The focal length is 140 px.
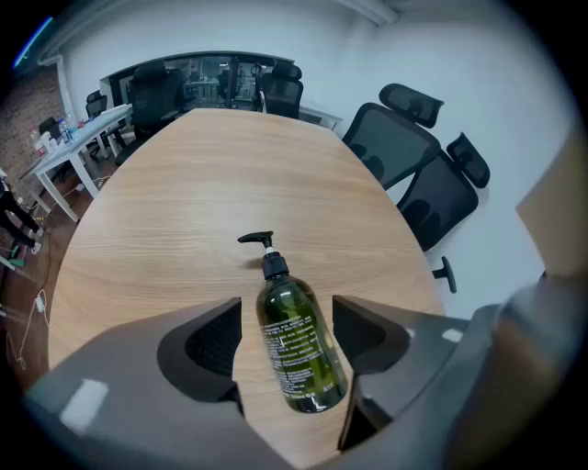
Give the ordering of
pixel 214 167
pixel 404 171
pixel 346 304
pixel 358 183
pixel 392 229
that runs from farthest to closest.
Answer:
pixel 404 171 → pixel 358 183 → pixel 392 229 → pixel 214 167 → pixel 346 304

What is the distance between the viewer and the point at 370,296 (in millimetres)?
165

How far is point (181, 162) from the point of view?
0.210 metres

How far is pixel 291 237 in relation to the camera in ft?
0.604

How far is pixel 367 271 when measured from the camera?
187 millimetres

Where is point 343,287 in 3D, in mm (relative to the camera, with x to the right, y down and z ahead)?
(62, 69, 162)

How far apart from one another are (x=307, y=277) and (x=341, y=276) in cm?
4.8

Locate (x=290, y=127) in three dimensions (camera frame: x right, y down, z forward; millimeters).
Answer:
(-11, -438, 490)

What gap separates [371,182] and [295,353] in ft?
1.514

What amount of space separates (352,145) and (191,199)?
29.97 inches

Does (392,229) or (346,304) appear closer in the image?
(346,304)

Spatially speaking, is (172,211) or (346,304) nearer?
(346,304)

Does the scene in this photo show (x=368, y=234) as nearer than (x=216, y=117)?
Yes

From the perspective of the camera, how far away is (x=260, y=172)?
9.80 inches

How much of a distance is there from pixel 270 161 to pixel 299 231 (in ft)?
0.620

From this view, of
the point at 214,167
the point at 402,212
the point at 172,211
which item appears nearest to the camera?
the point at 172,211

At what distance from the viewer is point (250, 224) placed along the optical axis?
7.01 inches

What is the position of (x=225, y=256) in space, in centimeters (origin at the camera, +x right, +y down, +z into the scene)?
(-7.6, 2.7, 14.6)

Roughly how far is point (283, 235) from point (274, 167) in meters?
0.167

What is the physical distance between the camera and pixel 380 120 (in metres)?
0.481

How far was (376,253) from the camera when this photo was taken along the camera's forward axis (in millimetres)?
213

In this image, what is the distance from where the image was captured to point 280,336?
0.291ft

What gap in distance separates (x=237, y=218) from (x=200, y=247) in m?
0.059
